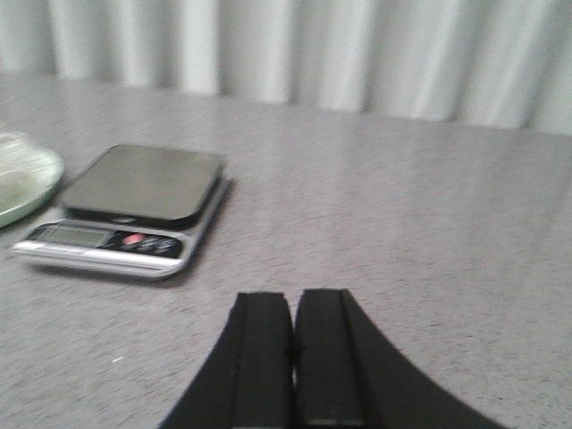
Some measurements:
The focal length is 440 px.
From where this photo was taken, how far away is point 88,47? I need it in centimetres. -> I'd say 81.6cm.
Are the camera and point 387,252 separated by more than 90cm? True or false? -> false
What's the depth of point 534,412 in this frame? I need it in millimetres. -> It's roughly 295mm from the lens.
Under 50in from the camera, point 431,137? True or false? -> true
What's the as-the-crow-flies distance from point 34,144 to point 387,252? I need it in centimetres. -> Somewhere around 47.8cm.
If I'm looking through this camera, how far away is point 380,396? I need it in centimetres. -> Approximately 7.0cm.
